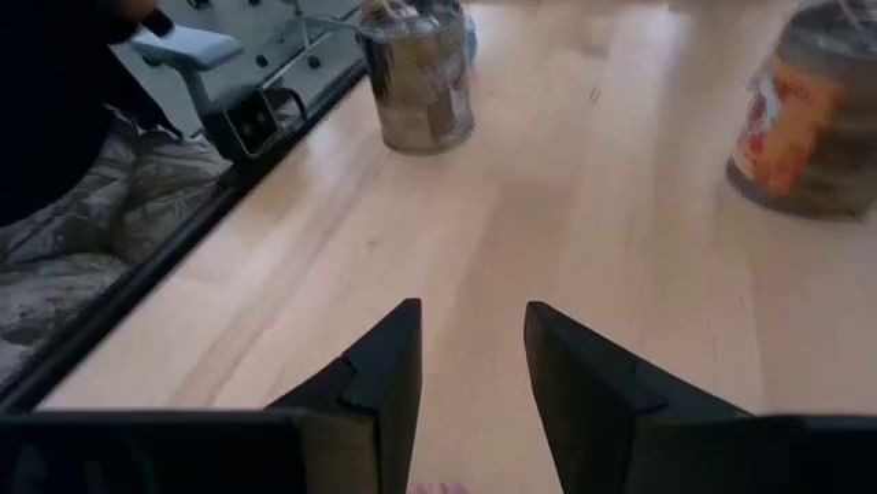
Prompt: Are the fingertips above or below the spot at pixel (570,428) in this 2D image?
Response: above

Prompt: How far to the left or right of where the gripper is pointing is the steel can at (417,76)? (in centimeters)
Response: left: 2.3 centimeters

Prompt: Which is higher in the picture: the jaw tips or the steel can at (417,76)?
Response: the steel can at (417,76)

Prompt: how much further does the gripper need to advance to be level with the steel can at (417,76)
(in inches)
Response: ~8.8 inches

